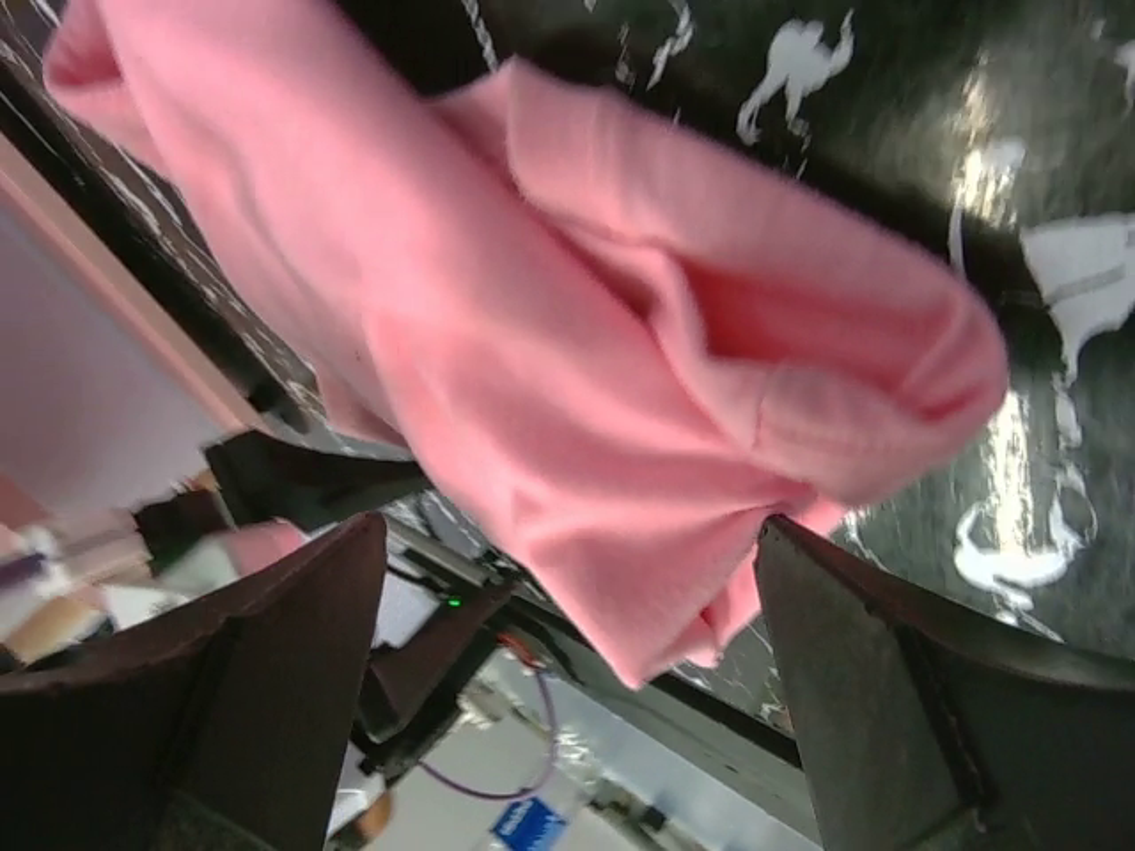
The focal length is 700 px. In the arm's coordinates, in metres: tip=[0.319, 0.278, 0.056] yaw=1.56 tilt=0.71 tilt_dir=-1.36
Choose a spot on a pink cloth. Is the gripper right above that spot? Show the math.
Pink cloth: at (632, 344)
Where the gripper would land: (591, 496)
Gap right in the image: about -0.003 m
Gap up in the image: about 0.035 m
Image right, in the arm's axes = (cos(yaw), sin(yaw)) = (cos(1.56), sin(1.56)) = (0.011, 1.000)
Image up, in the arm's axes = (-sin(yaw), cos(yaw)) = (-1.000, 0.011)
Move = gap right * image right + gap up * image up = -0.003 * (0.011, 1.000) + 0.035 * (-1.000, 0.011) = (-0.035, -0.003) m
Target = tip + move = (0.319, 0.278) + (-0.035, -0.003) = (0.284, 0.275) m
Distance to move = sqrt((-0.035)^2 + (-0.003)^2) = 0.035 m
Lined up (within 0.02 m)? 0.035 >= 0.02, so no
